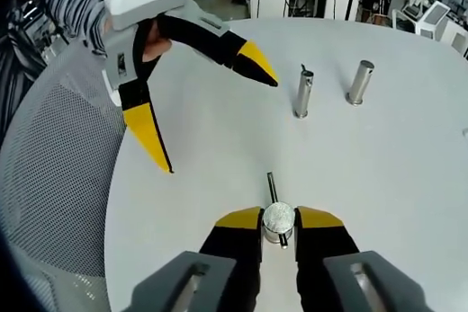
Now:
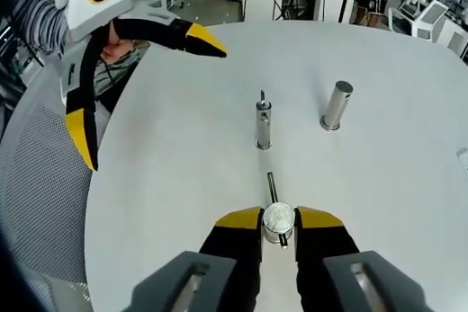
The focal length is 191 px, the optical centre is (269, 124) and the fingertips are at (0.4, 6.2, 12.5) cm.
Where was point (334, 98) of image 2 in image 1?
[358, 75]
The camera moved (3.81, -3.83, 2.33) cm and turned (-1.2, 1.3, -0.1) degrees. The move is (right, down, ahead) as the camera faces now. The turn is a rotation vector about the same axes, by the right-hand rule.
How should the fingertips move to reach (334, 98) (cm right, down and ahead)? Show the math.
In image 1: (358, 75)
Lens distortion: too large to triangulate
Estimated depth ≈ 19.7 cm
Right of the camera ≈ 7.1 cm
Down from the camera ≈ -2.8 cm
Offset = (right, down, depth) − fingertips = (7.1, -2.8, 19.7) − (0.4, 6.2, 12.5) = (6.7, -9.0, 7.2) cm
Between the fingers? no
